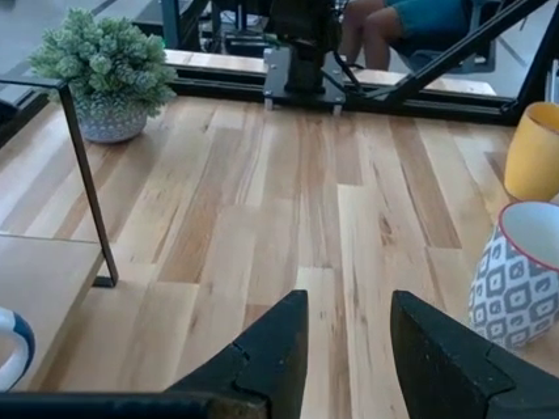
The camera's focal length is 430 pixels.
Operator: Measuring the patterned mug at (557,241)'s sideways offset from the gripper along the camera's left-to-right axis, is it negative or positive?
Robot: positive
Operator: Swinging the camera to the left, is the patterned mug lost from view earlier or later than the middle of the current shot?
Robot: earlier
